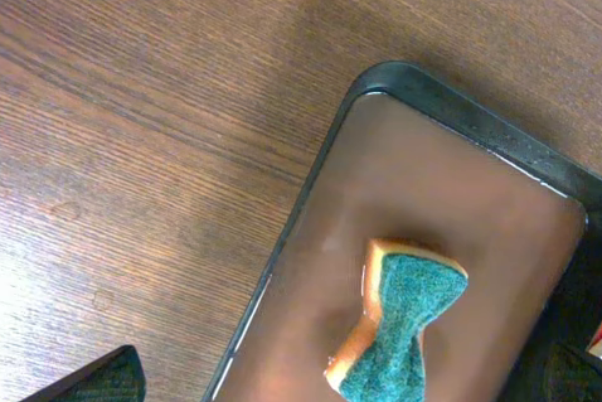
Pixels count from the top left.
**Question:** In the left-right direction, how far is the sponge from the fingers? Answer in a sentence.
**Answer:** I need to move sideways to line up with the sponge, and the move is 36 millimetres right.

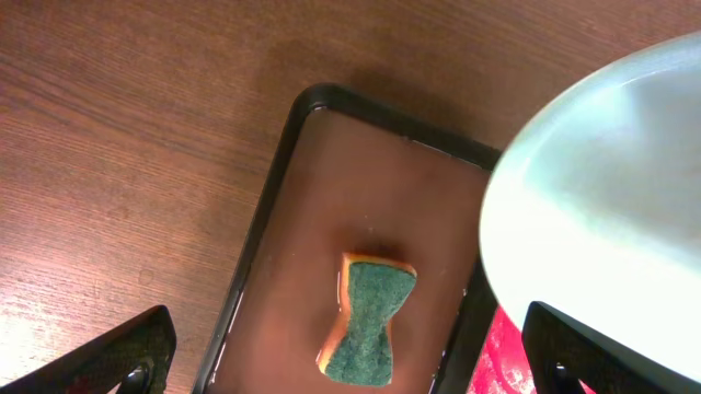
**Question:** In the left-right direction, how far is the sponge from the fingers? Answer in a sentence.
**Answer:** I need to move sideways to line up with the sponge, and the move is 18 millimetres right.

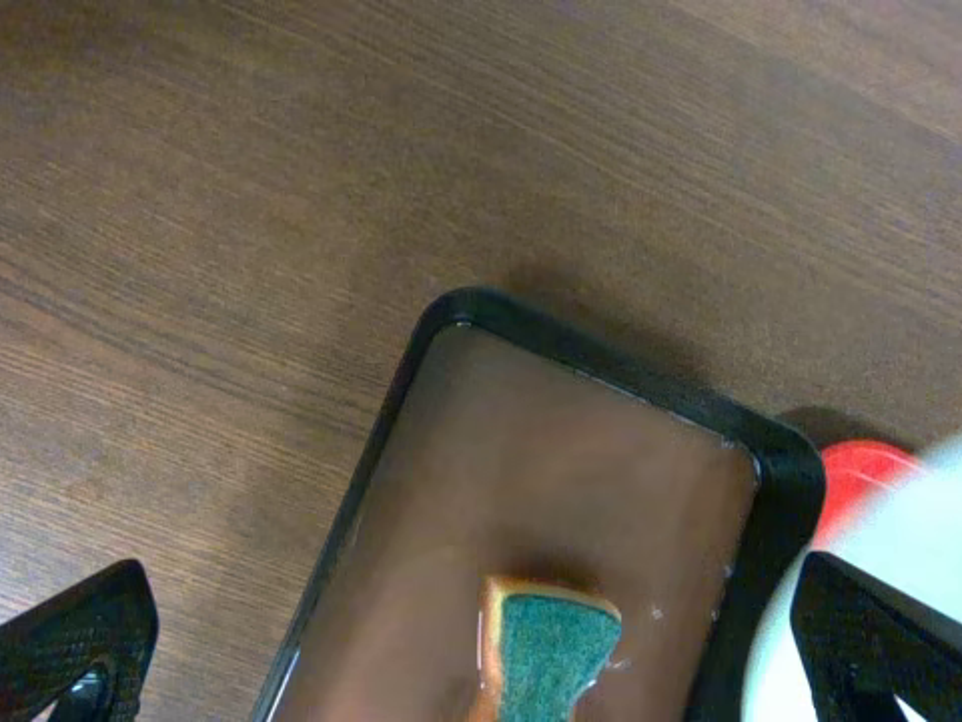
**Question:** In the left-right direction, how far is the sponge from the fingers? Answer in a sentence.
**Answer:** I need to move sideways to line up with the sponge, and the move is 28 millimetres right.

